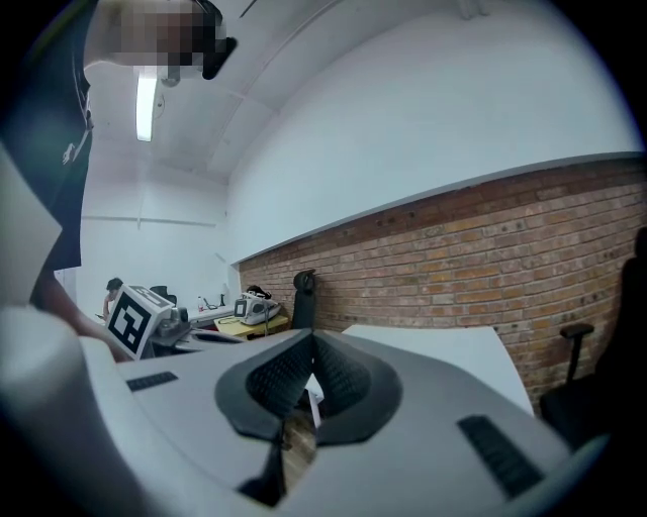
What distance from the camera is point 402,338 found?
2.106ft

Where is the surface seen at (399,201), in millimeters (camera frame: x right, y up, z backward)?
(374, 276, -679)

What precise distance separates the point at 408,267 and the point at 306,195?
812 millimetres

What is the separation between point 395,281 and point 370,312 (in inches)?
9.85

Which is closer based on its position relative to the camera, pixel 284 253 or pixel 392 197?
pixel 392 197

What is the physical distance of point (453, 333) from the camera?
538 mm

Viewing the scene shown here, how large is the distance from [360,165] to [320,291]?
89.0 centimetres

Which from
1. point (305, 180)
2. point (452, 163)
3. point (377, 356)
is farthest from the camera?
point (305, 180)

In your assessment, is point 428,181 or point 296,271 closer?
point 428,181

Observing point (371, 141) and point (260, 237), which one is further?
point (260, 237)

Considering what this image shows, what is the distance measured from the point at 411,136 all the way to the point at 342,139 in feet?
1.451

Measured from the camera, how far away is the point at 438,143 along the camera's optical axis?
1.675 feet

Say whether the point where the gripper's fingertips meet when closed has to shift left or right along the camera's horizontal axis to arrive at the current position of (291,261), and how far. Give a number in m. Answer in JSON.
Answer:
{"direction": "left", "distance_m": 0.281}

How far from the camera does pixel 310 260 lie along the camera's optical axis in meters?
1.205

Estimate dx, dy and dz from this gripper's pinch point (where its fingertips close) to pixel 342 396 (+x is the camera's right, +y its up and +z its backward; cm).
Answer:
(1.7, -2.2, 4.1)

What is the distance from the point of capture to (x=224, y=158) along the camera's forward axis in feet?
6.101

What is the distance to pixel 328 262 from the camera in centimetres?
109.9

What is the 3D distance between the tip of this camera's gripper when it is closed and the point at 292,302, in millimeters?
1323

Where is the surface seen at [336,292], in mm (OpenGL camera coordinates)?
(87, -244, -1048)

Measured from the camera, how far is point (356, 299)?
945 mm

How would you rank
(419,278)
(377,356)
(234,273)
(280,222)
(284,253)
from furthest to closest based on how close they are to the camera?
(234,273), (284,253), (280,222), (419,278), (377,356)

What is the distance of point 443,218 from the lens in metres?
0.634

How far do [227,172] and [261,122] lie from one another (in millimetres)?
1155

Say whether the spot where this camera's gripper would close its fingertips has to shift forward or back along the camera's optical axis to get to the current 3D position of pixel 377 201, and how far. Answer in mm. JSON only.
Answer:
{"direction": "forward", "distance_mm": 616}

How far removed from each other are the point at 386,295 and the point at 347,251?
0.370 meters

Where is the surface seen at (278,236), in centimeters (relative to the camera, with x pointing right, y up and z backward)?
(-38.2, 17.7, -125.6)

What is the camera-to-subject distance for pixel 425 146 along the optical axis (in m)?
0.552
